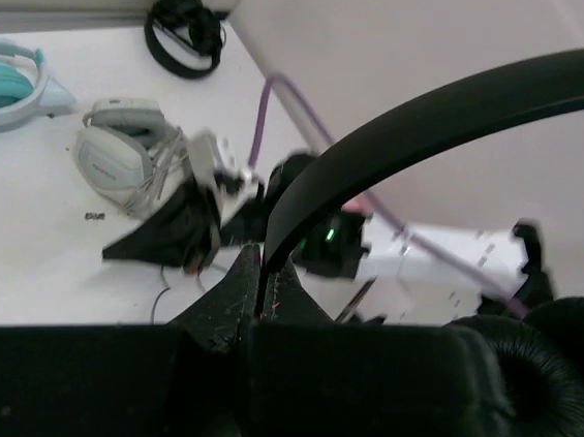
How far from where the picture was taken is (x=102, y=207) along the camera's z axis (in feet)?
1.94

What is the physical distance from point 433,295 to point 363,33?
0.61m

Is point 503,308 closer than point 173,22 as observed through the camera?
Yes

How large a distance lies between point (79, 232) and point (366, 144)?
55.1cm

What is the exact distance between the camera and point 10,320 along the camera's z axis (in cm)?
46.5

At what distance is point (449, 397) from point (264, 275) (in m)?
0.09

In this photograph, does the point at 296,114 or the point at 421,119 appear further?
the point at 296,114

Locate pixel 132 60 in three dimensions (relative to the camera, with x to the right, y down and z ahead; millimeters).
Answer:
(-294, -292, 735)

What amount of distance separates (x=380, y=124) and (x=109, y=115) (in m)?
0.55

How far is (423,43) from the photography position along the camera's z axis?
0.77 meters

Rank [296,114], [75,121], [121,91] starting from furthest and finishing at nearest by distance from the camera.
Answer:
[296,114], [121,91], [75,121]

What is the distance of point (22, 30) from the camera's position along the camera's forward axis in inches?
24.21

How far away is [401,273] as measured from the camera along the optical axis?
1.527ft

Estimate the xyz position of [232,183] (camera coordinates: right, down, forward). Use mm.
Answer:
(-51, -30, 345)

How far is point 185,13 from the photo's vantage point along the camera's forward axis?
31.24 inches

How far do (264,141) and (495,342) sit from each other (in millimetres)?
767

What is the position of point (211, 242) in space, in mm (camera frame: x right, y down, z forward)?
(-77, 22, 385)

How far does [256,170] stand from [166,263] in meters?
0.45

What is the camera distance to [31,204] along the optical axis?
1.730ft

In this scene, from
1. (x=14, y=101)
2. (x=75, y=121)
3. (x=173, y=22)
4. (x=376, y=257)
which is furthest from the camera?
(x=173, y=22)

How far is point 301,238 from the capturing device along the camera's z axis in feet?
0.37

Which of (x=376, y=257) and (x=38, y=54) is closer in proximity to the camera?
(x=376, y=257)

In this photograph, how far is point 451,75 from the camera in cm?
76.3
